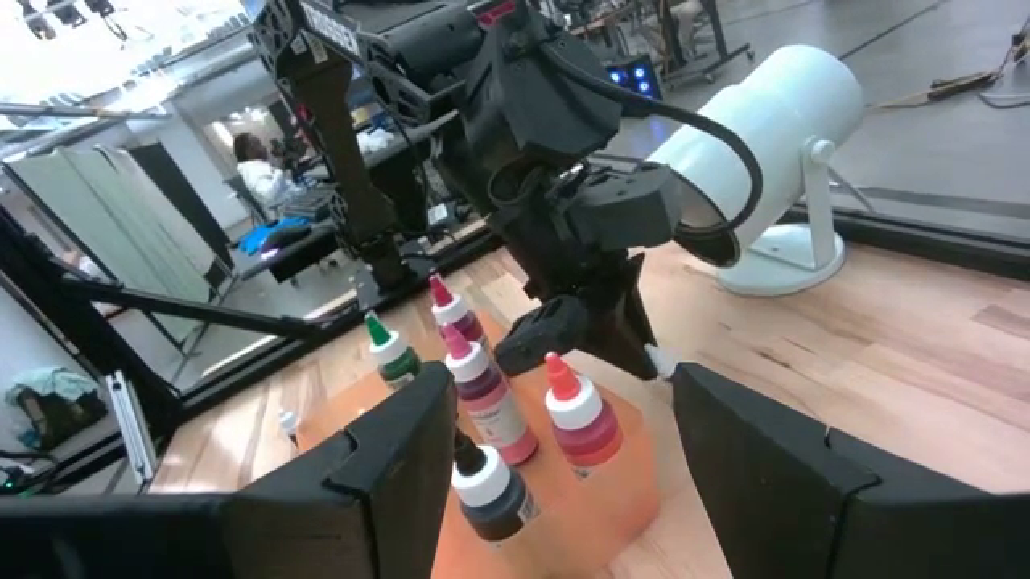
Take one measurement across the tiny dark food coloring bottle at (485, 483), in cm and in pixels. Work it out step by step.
Physical span ~ 2.6 cm
Endpoints: (462, 502), (506, 467)
Apparent span = sqrt((506 - 462)**2 + (502 - 467)**2) = 56 px
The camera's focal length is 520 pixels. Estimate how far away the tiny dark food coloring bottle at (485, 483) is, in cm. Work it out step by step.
Depth = focal length * physical span / apparent span = 520 * 2.6 / 56 = 24.1 cm
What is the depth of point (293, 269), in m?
1.174
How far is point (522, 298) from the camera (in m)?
0.620
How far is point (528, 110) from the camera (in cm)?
24.7
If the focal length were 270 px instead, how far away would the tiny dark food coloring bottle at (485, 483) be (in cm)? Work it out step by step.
Depth = focal length * physical span / apparent span = 270 * 2.6 / 56 = 12.5 cm
